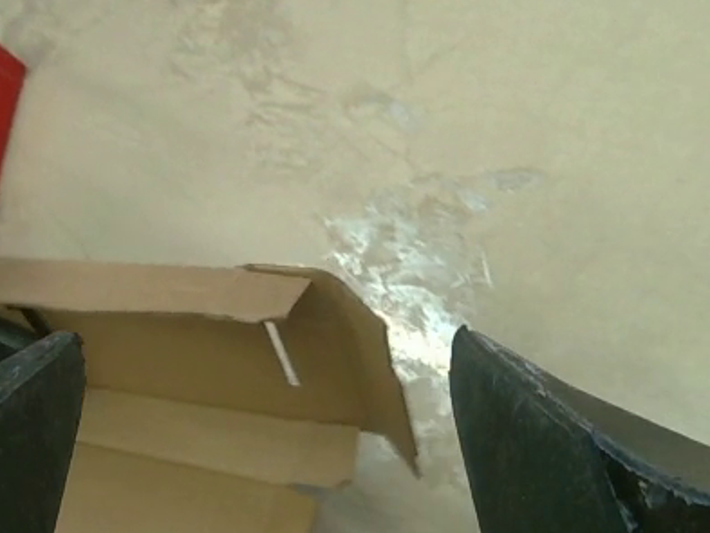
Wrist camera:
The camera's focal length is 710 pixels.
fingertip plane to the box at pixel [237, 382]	4.7 centimeters.
